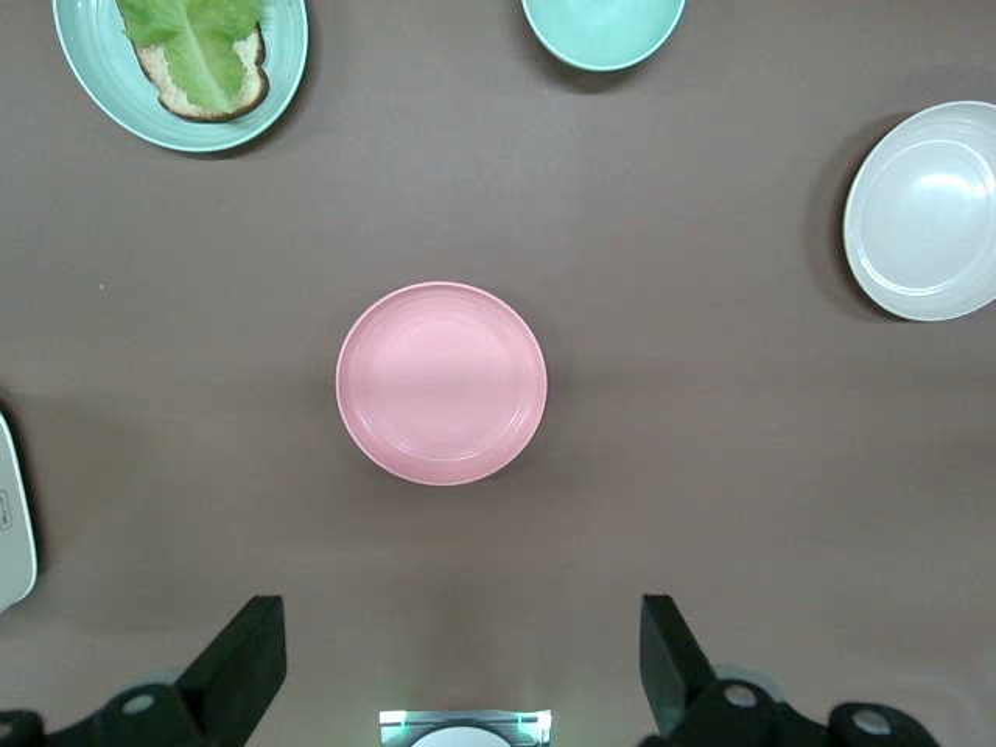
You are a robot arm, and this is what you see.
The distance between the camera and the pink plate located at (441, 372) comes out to 0.585 metres.
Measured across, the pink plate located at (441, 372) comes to 0.196 metres.
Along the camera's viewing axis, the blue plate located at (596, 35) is 0.503 metres out.
